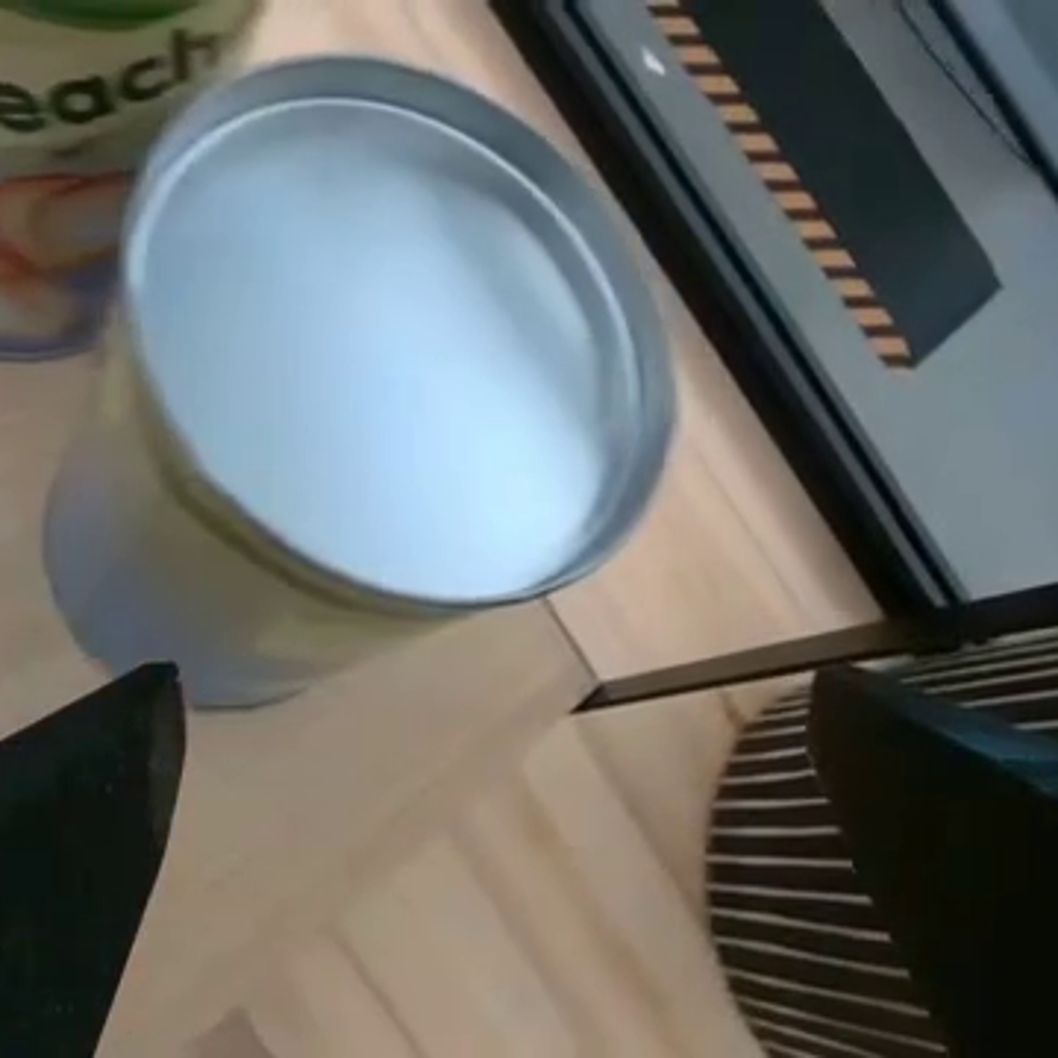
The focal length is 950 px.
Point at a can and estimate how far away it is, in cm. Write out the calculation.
Location: (365, 456)
Opposite edges: (114, 334), (655, 483)
Size in pixels = sqrt((655 - 114)^2 + (483 - 334)^2) = 561 px
Actual size: about 6.3 cm
Distance from the camera = focal length * actual size / size in pixels = 950 * 6.3 / 561 = 10.7 cm
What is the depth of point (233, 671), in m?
0.15
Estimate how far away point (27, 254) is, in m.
0.15
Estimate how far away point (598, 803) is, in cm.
26.6
